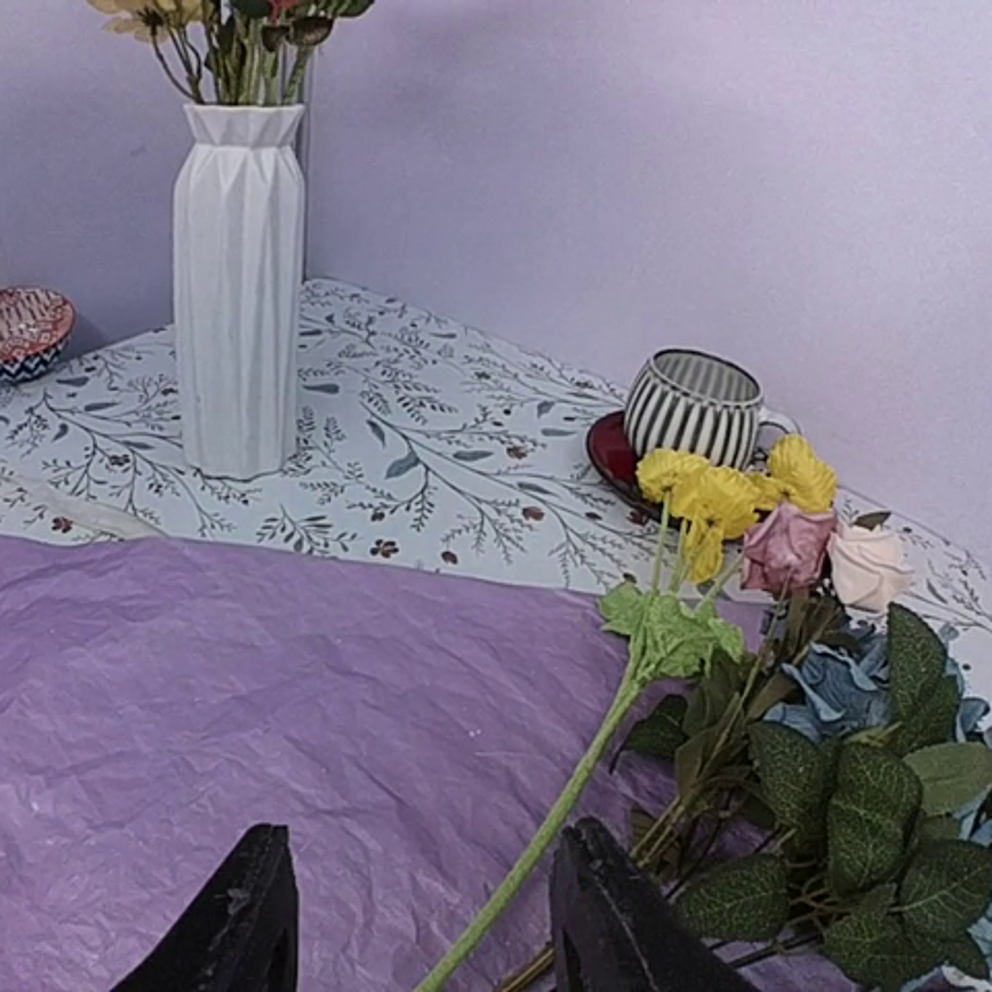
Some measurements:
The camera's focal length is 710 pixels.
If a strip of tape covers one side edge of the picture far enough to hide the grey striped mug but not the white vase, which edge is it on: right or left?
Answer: right
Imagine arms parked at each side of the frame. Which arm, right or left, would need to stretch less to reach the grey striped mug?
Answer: right
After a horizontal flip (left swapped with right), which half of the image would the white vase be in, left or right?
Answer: right
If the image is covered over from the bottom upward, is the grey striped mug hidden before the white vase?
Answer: yes
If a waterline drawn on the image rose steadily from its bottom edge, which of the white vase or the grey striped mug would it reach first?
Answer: the grey striped mug
